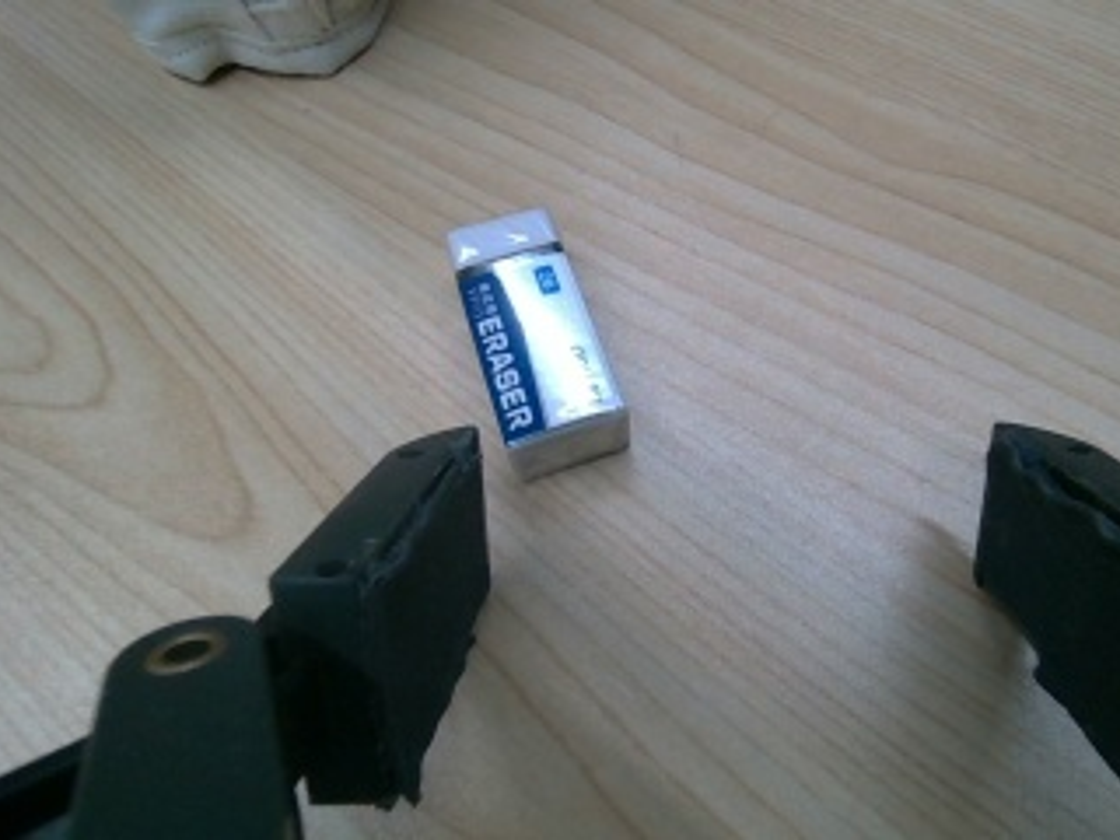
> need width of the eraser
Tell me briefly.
0.017 m
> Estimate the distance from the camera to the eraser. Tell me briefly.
Roughly 0.108 m from the viewpoint.
